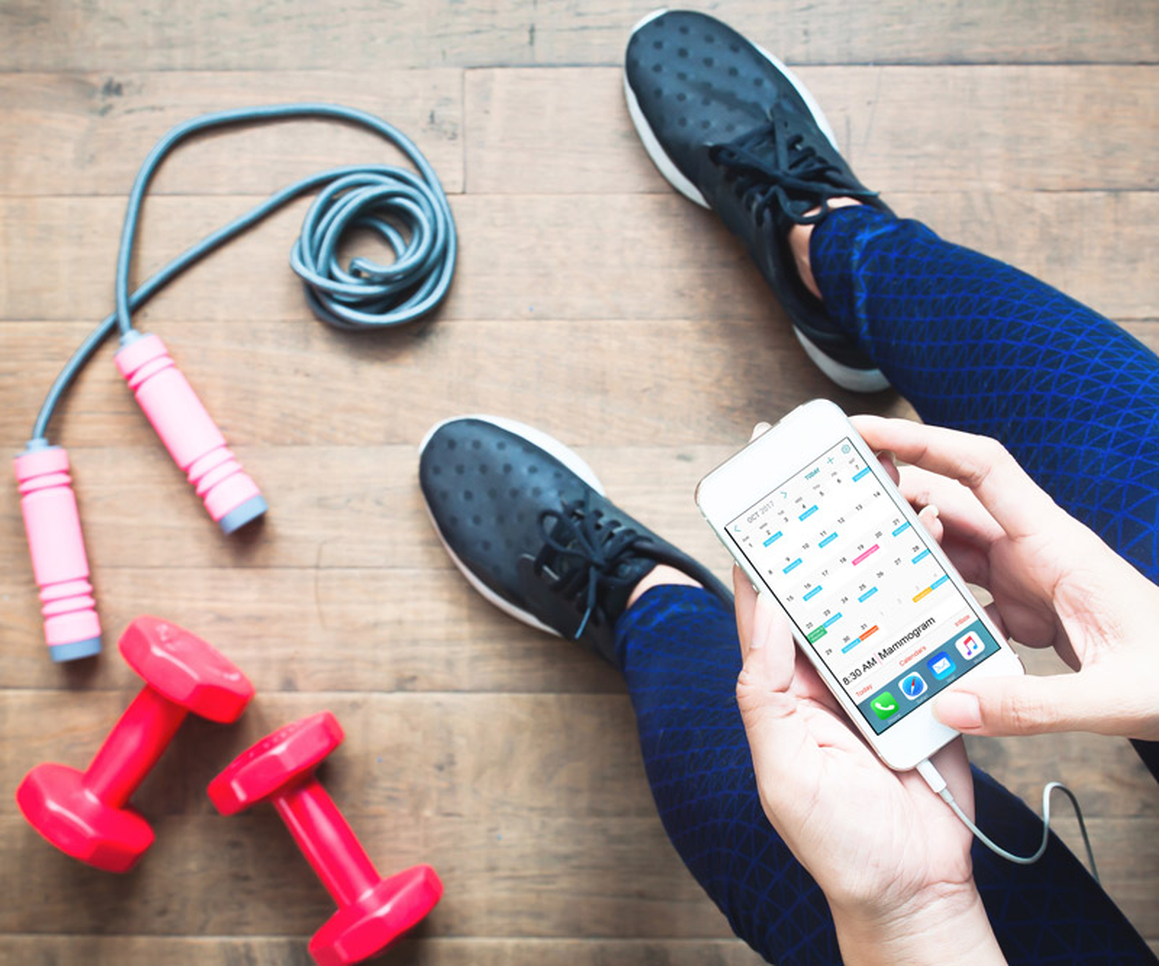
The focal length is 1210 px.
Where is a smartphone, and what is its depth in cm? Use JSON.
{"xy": [854, 577], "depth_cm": 47.5}
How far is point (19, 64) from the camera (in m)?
0.670
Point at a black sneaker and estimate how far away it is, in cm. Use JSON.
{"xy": [746, 158], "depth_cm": 63.6}
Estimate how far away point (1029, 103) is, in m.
0.661
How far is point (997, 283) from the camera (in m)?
0.560
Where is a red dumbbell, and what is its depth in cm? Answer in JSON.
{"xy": [132, 748], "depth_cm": 61.7}
